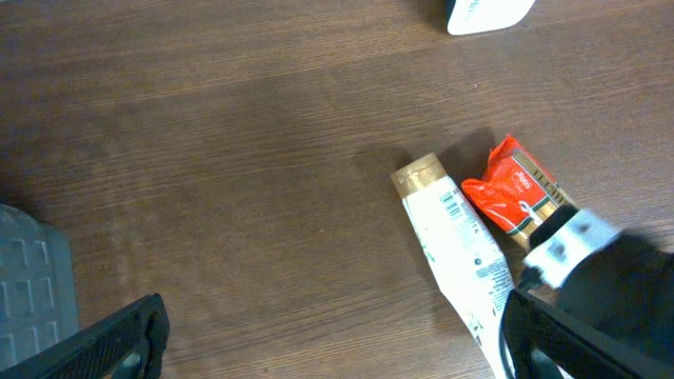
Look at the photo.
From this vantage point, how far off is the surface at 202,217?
About 346 millimeters
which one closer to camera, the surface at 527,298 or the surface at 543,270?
The surface at 527,298
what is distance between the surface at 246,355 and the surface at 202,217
About 141 millimeters
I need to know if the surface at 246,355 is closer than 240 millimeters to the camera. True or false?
False
